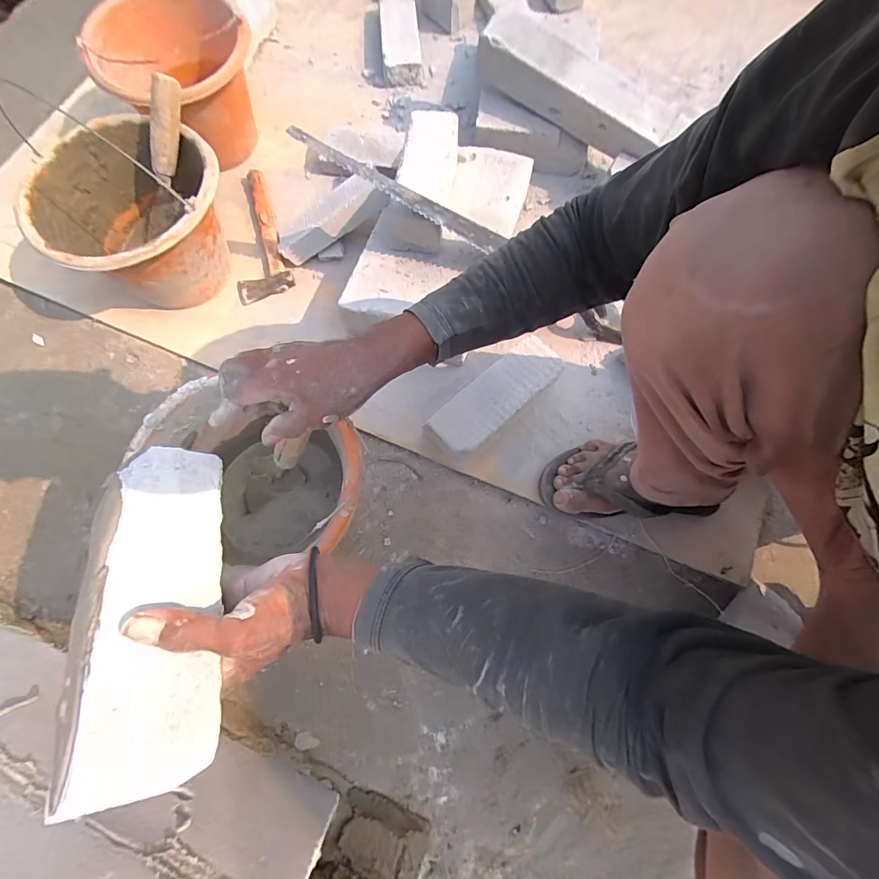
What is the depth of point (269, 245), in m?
0.716
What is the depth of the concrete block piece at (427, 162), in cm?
62.7
